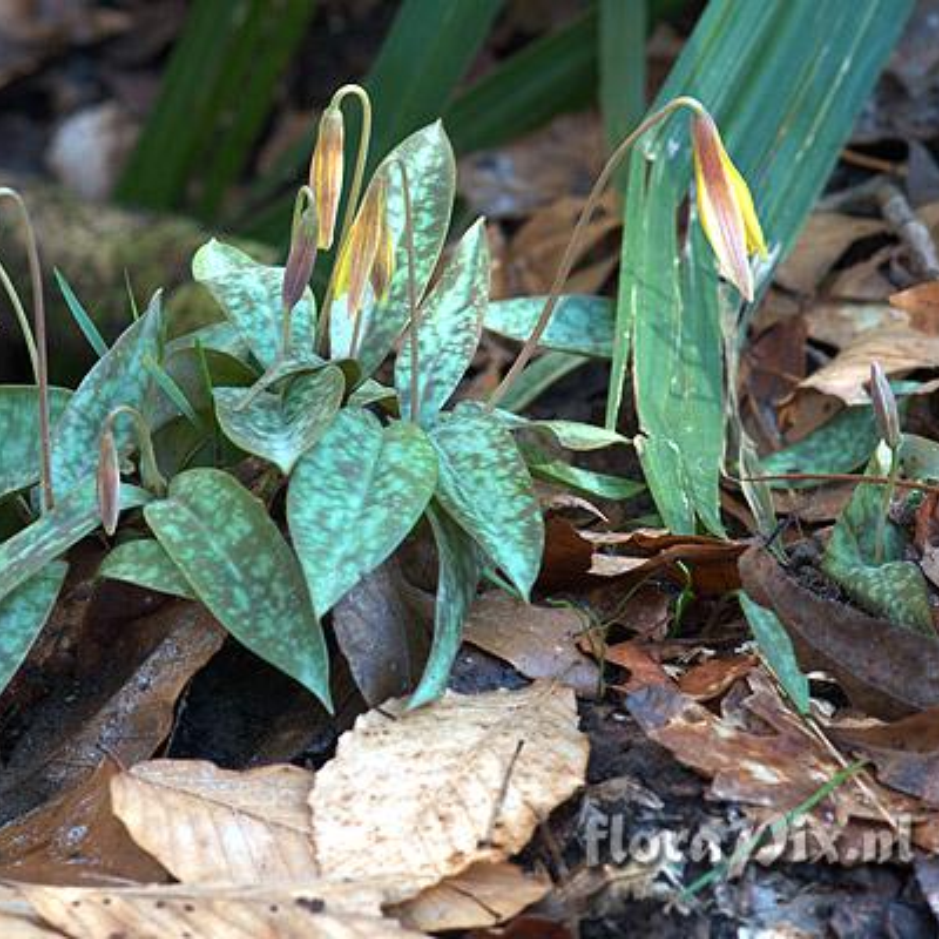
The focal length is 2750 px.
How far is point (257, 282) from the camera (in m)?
0.85
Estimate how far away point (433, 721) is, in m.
0.75
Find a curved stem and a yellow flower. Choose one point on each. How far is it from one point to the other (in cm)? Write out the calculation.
Curved stem: pixel (41, 341), depth ≈ 74.5 cm
Yellow flower: pixel (724, 207), depth ≈ 74.5 cm
Offset in the image plane ≈ 18.9 cm
Depth offset = 74.5 - 74.5 = 0.0 cm
Total distance = √(offset in the image plane² + depth offset²) = √(18.9² + 0.0²) = 18.9 cm
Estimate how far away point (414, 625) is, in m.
0.78
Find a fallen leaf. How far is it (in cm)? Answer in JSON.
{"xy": [447, 782], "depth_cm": 72.0}
